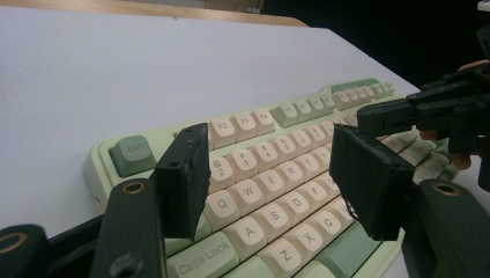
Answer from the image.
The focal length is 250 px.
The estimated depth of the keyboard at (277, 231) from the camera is 132 millimetres.
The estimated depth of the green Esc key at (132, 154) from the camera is 127 millimetres.
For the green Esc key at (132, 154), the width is 19 millimetres.
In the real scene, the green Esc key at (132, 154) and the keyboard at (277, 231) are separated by 85 millimetres, point to point.
